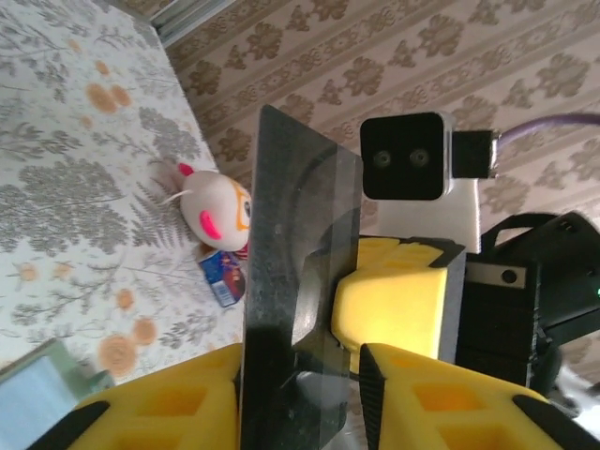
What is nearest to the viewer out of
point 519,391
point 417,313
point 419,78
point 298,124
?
point 519,391

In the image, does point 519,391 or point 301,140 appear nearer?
point 519,391

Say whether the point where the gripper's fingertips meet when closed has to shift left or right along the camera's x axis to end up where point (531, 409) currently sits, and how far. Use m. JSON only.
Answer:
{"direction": "right", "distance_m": 0.036}

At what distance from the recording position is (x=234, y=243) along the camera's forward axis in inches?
18.66

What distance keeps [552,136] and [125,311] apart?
61.7 centimetres

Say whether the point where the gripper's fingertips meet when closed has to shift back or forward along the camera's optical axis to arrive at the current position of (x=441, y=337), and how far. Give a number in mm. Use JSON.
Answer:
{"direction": "forward", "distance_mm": 17}

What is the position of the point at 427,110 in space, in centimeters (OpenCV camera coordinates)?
(20.3, -18.9, 59.5)

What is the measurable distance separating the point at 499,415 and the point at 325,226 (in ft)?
0.19

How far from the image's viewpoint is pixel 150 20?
63.8 centimetres

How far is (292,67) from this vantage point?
65.3cm

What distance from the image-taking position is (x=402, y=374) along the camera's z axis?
7.2 cm

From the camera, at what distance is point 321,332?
9.8cm

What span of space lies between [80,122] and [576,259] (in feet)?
1.52

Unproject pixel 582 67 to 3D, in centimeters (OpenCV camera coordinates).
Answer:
(40.4, -22.8, 52.3)

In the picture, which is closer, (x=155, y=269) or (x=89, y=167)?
(x=89, y=167)

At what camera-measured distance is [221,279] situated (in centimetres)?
49.2

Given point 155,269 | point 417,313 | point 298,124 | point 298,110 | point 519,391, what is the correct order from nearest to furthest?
point 519,391 < point 298,124 < point 417,313 < point 155,269 < point 298,110

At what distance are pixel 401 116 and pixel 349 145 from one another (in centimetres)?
48.3

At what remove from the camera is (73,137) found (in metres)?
0.38

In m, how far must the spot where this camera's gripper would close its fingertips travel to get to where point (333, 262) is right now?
0.03

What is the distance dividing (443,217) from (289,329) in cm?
12.0

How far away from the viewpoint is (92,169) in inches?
15.31

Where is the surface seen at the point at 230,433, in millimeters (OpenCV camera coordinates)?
(-13, 37, 64)

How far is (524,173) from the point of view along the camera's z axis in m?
0.56

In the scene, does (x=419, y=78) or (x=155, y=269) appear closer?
(x=155, y=269)

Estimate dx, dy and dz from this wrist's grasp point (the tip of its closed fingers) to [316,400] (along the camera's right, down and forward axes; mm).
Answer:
(2, 12, 3)

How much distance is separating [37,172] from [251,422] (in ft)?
1.17
